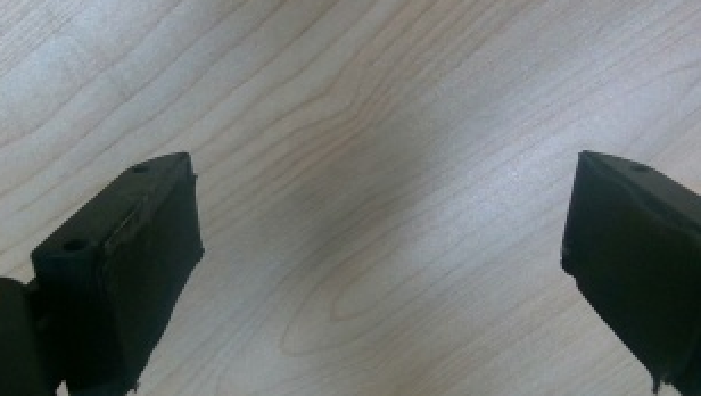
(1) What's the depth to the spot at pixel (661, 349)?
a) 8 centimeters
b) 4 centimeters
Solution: a)
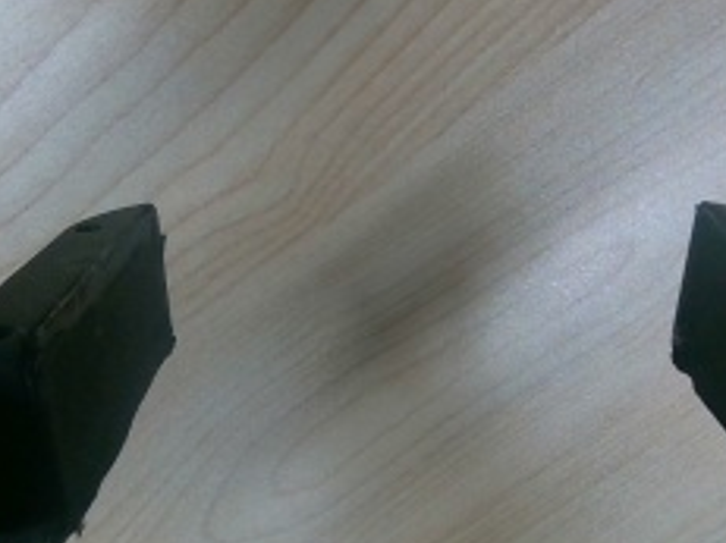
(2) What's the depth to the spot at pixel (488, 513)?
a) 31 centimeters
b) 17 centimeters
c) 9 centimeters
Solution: b)
